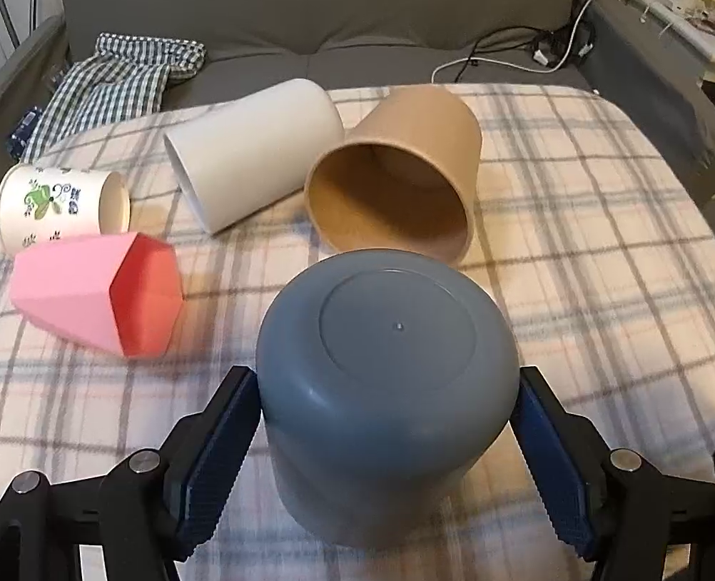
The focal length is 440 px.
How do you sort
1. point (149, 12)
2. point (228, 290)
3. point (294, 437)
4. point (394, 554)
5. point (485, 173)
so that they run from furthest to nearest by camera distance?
point (149, 12) → point (485, 173) → point (228, 290) → point (394, 554) → point (294, 437)

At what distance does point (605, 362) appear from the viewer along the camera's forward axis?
0.685ft

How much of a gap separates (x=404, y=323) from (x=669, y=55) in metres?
0.834

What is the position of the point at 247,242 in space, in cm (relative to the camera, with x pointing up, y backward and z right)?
(2.9, -26.5, -6.8)

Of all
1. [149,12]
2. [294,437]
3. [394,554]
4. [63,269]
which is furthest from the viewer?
[149,12]

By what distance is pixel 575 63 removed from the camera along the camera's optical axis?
2.496 ft

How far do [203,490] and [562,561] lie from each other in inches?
6.54

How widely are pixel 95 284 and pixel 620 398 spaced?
26.5cm

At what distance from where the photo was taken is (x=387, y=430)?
0.087 meters

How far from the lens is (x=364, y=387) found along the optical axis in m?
0.091

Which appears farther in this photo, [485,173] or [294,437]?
[485,173]

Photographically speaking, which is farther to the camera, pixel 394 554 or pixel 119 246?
pixel 119 246

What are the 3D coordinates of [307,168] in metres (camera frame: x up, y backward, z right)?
(0.074, -0.261, -0.031)

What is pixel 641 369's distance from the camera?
0.204 metres

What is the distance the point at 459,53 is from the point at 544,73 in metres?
0.177

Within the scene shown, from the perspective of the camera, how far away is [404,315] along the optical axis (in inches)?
4.08

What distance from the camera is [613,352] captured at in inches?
8.33

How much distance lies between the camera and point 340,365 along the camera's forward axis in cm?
9.4

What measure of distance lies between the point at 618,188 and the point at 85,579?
42.0 centimetres

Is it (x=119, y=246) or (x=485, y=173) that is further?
(x=485, y=173)

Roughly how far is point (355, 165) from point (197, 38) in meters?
0.765

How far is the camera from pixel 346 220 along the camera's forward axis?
252 millimetres

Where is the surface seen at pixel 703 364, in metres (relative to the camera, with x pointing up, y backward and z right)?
(-0.049, -0.200, 0.206)
